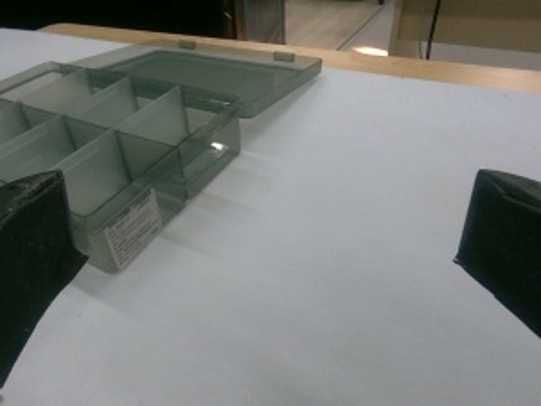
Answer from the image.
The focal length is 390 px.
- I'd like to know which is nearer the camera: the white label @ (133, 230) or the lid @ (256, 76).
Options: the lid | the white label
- the white label
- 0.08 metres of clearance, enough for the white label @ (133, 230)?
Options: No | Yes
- Yes
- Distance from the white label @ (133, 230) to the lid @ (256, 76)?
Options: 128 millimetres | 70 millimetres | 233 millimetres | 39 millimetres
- 233 millimetres
